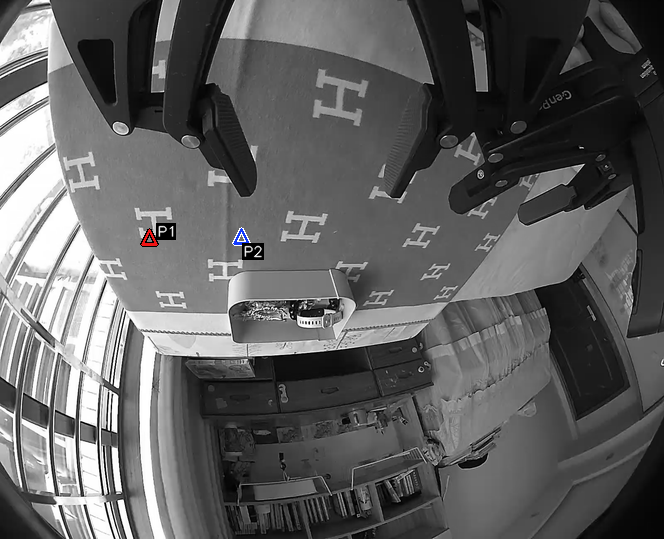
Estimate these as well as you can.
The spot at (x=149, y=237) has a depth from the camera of 0.249 m.
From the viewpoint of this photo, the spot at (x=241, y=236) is 0.282 m away.
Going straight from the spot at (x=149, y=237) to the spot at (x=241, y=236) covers 0.115 m.
